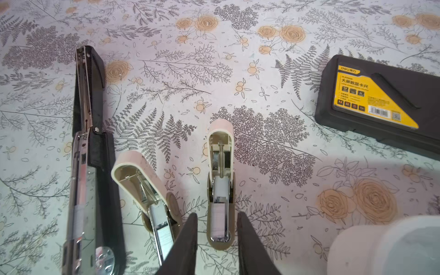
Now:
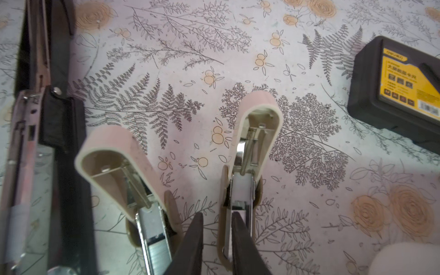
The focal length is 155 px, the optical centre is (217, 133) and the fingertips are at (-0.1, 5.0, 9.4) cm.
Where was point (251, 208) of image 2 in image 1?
[228, 201]
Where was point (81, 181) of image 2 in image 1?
[113, 190]
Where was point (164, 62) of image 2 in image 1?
[166, 98]
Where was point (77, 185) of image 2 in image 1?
[110, 193]
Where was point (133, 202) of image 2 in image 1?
[146, 199]
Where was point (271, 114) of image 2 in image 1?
[227, 134]
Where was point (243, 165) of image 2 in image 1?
[220, 170]
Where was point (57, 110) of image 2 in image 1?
[97, 142]
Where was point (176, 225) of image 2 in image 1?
[176, 216]
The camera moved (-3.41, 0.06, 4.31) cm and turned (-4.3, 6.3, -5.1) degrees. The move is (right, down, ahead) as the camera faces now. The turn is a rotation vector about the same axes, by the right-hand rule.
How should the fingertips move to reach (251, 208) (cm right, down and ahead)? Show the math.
Same point in image 1: (228, 201)
Lens distortion: small
Without the rotation = (228, 201) rotated by (4.3, -6.3, 5.1) degrees = (205, 188)
Shift in x = 205 − 251 = -46 px
Pixels from centre = 205 − 217 = -12 px
Depth = (focal length × move right − pixels from centre × move ahead) / shift = (155 × (-3.41) − (-12) × 4.31) / (-46) = (-528.55 − (-51.72)) / (-46) = -476.83 / (-46) = 10.4 cm
Right of the camera ≈ 2.3 cm
Down from the camera ≈ 4.7 cm
From the fingertips = (right, down, depth) − fingertips = (2.3, 4.7, 10.4) − (-0.1, 5.0, 9.4) = (2.4, -0.3, 1.0) cm
If I closed now, would that point be between the fingertips? maybe
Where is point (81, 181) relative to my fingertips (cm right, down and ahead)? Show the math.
Same point in image 1: (113, 190)
Lens distortion: small, but non-square pixels can throw off triangulation
Estimated depth ≈ 11.6 cm
Right of the camera ≈ -10.2 cm
Down from the camera ≈ 3.4 cm
From the fingertips = (right, down, depth) − fingertips = (-10.2, 3.4, 11.6) − (-0.1, 5.0, 9.4) = (-10.1, -1.6, 2.2) cm
If I closed now, would that point be between the fingertips? no
